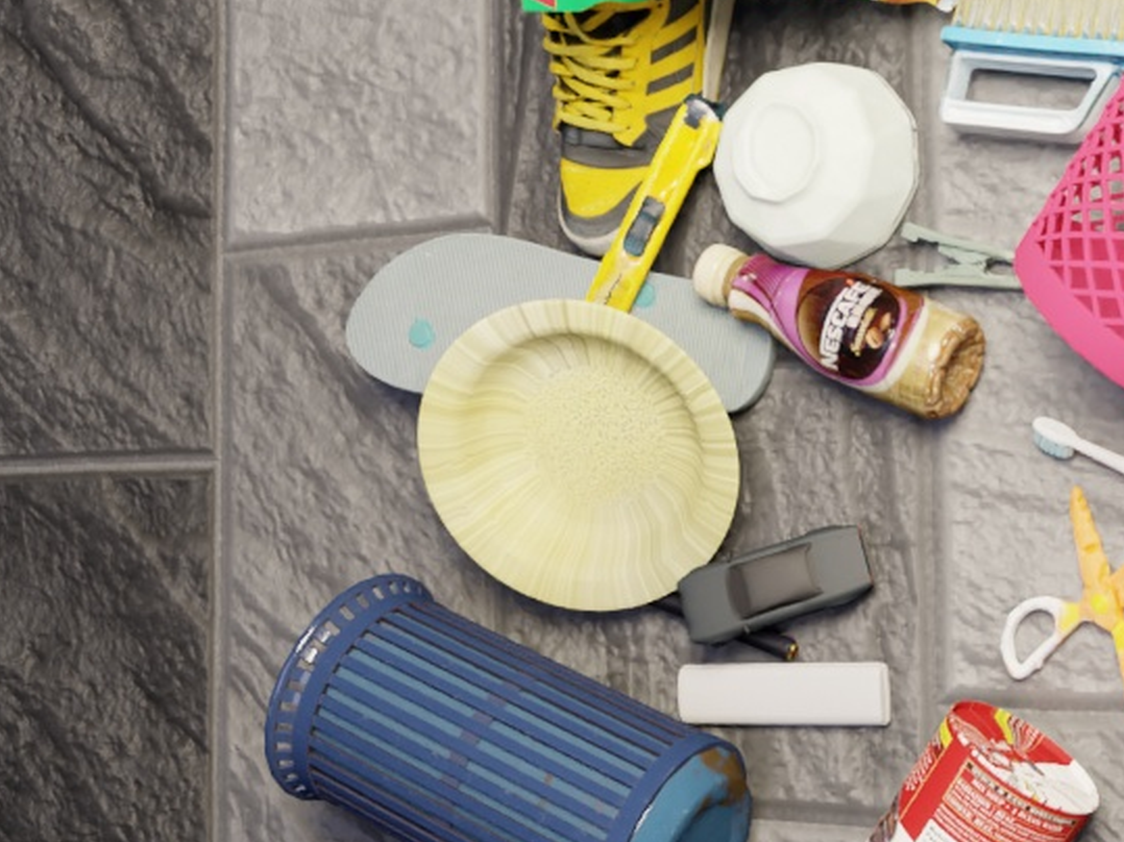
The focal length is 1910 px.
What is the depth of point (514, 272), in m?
1.099
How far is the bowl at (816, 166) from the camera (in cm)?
104.4
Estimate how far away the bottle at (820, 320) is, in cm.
102.8
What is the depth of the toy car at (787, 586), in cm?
103.9
